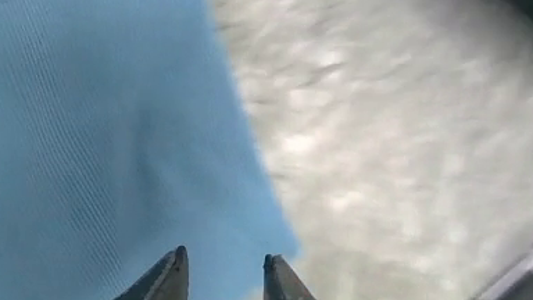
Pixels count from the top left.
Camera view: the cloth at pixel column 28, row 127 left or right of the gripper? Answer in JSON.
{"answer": "left"}
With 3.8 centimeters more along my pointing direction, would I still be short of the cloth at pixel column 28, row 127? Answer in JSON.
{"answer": true}
